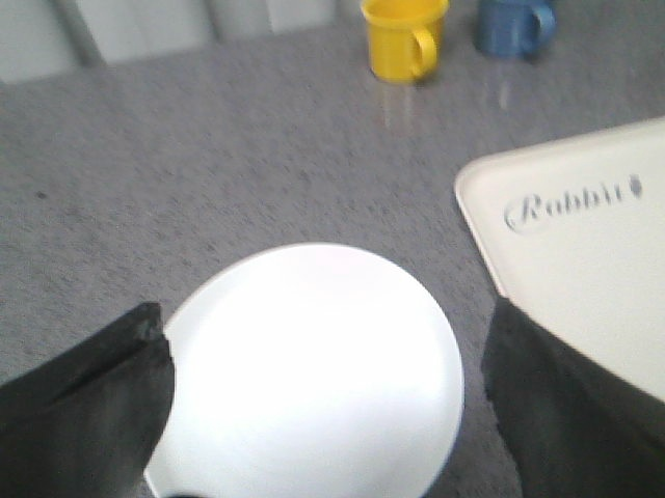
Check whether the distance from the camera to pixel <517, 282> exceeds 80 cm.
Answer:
No
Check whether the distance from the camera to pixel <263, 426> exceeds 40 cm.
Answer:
No
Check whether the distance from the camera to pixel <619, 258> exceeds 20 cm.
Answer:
Yes
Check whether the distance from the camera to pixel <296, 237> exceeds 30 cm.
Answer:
Yes
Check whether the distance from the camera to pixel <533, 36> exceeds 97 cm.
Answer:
No
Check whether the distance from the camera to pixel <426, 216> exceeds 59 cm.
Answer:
No
